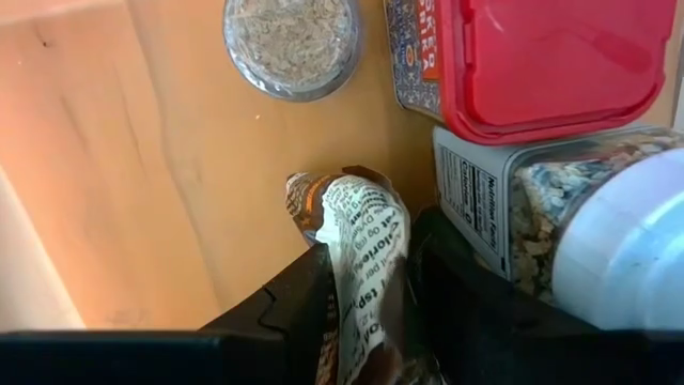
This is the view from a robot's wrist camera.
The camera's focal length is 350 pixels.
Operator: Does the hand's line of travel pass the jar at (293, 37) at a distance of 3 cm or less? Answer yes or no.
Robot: no
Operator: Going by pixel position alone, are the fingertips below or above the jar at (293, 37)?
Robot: below
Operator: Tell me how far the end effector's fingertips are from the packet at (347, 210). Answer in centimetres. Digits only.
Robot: 2.0
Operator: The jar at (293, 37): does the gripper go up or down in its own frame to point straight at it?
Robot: up
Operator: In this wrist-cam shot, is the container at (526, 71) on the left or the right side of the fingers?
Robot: right
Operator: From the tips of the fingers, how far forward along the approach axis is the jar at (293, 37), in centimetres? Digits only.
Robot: 5.8
